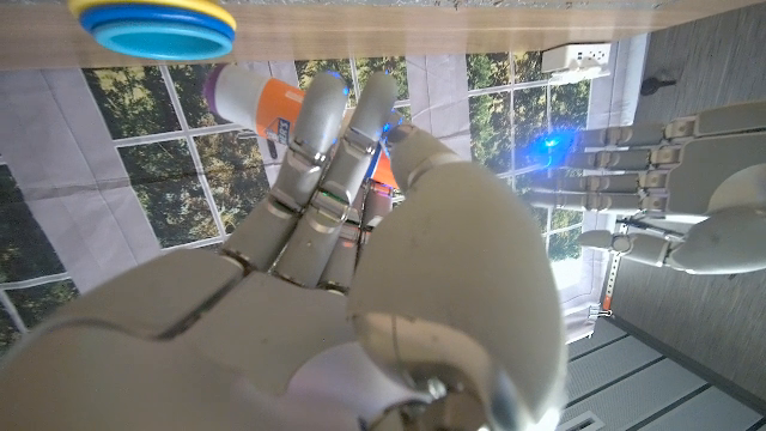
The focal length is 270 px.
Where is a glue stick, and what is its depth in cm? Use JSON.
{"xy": [259, 102], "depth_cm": 11.5}
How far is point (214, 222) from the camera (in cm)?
54.8
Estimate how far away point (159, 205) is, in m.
0.512
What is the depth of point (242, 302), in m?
0.064
